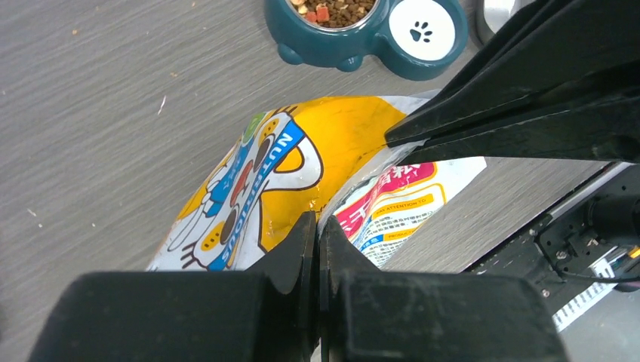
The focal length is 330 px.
> What's the range from the camera to the teal bowl seen at (325, 41)? Reply in plain English.
37.4 cm, roughly.
> How long would a straight line from the teal bowl seen at (325, 41) to the spot at (23, 292) be? Reply in plain English.
~43.5 cm
> Does the spot at (490, 305) appear closer to the camera than the spot at (360, 266) in this picture?
Yes.
> Please give distance of the spot at (490, 305) from the spot at (156, 46). Reply in plain English.
Around 46.7 cm, point to point.
> Tell me which of the spot at (23, 292) and the spot at (505, 90) is more distant from the lens. Reply in plain English.
The spot at (23, 292), by depth.
> Estimate, in the real 3D scene, the distance from the spot at (548, 86) to the spot at (505, 90). Reply in plain English.
roughly 1.1 cm
> The spot at (616, 200) is how far from the spot at (360, 266)? Reply in plain English.
I'd say 48.6 cm.
